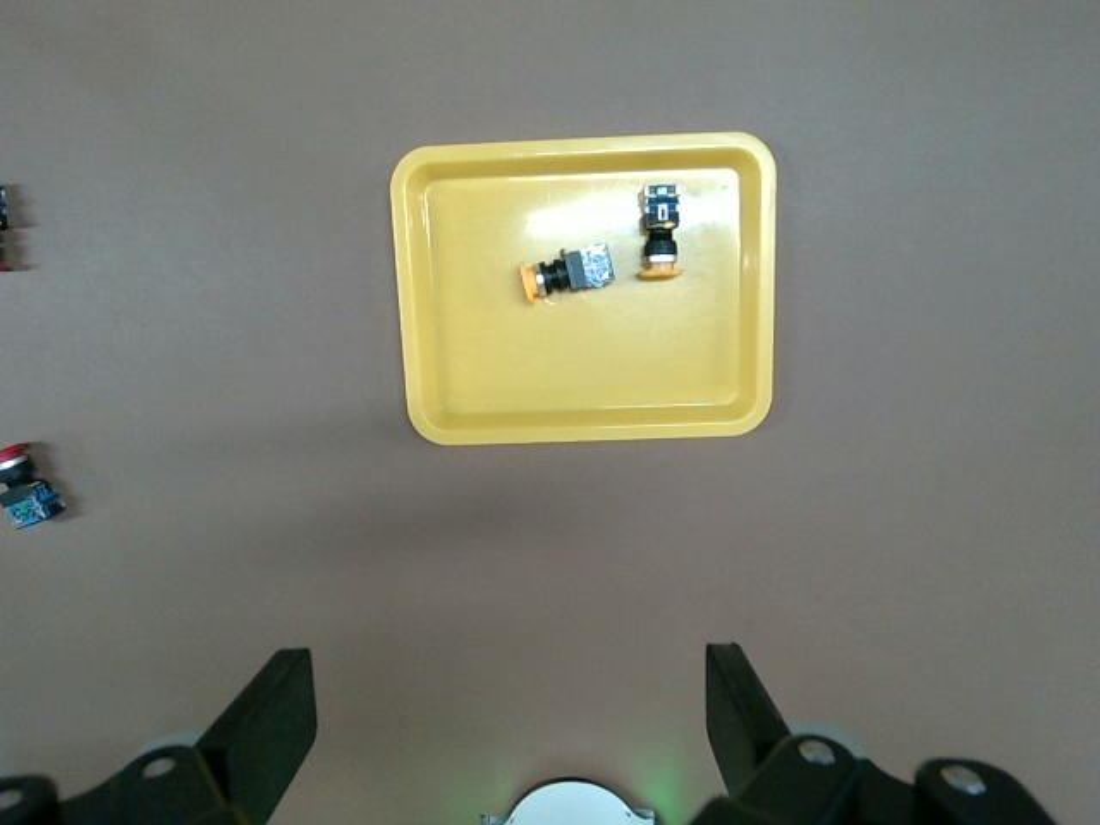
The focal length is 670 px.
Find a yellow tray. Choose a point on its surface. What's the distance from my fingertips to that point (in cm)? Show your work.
Where the fingertips would meet: at (510, 657), depth ≈ 16.4 cm
Yellow tray: at (628, 360), depth ≈ 62.5 cm
Ahead = object depth - fingertip depth = 62.5 - 16.4 = 46.1 cm
Right of the fingertips ≈ 8.0 cm
Down from the fingertips ≈ -11.1 cm
Total distance = √(ahead² + right² + down²) = √(46.1² + 8.0² + (-11.1)²) = 48.1 cm
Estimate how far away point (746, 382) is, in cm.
61.3
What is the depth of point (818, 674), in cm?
67.8
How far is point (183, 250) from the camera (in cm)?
61.9
